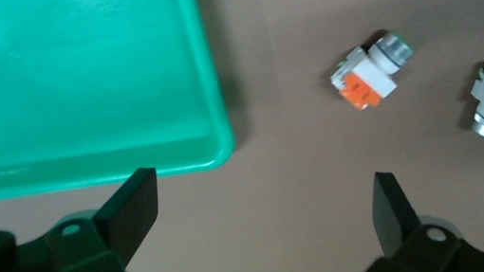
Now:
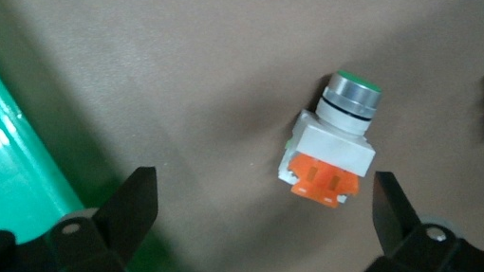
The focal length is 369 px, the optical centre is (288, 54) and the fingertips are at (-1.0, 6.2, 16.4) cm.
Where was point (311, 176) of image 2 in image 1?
[354, 88]
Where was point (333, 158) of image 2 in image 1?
[371, 82]
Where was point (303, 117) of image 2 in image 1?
[358, 52]
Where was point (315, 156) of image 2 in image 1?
[361, 77]
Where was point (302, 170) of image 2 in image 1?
[350, 83]
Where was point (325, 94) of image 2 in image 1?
[379, 42]
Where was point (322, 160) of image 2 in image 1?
[364, 81]
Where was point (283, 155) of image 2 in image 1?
[336, 70]
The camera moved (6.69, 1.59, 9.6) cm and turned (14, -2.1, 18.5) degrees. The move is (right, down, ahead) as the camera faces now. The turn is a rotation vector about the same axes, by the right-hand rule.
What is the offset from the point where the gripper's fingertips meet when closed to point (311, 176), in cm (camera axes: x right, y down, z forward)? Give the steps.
Same point in image 1: (354, 88)
Lens distortion: small
With the camera's turn undone = (354, 88) rotated by (-14, 2.1, -18.5) degrees = (394, 155)
Parallax in x = 394 − 311 = 83 px
Pixels from centre = 394 − 288 = 106 px
Depth = (focal length × move right − pixels from centre × move ahead) ÷ parallax = (369 × 6.69 − 106 × 9.6) ÷ 83 = (2468.61 − 1017.6) ÷ 83 = 1451.01 ÷ 83 = 17.5 cm
Right of the camera = (x − centre x) × depth ÷ focal length = (311 − 288) × 17.5 ÷ 369 = 1.1 cm
Down from the camera = (y − centre y) × depth ÷ focal length = (176 − 54) × 17.5 ÷ 369 = 5.8 cm
Offset = (right, down, depth) − fingertips = (1.1, 5.8, 17.5) − (-1.0, 6.2, 16.4) = (2.1, -0.4, 1.1) cm
Would the fingertips close on that exact spot? maybe
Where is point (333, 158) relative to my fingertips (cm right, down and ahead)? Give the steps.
Same point in image 1: (371, 82)
Lens distortion: small
With the camera's turn undone = (371, 82) rotated by (-14, 2.1, -18.5) degrees = (409, 143)
Parallax in x = 409 − 333 = 76 px
Pixels from centre = 409 − 288 = 121 px
Depth = (focal length × move right − pixels from centre × move ahead) ÷ parallax = (369 × 6.69 − 121 × 9.6) ÷ 76 = (2468.61 − 1161.6) ÷ 76 = 1307.01 ÷ 76 = 17.2 cm
Right of the camera = (x − centre x) × depth ÷ focal length = (333 − 288) × 17.2 ÷ 369 = 2.1 cm
Down from the camera = (y − centre y) × depth ÷ focal length = (158 − 54) × 17.2 ÷ 369 = 4.8 cm
Offset = (right, down, depth) − fingertips = (2.1, 4.8, 17.2) − (-1.0, 6.2, 16.4) = (3.1, -1.4, 0.8) cm
Would the fingertips close on that exact spot? maybe
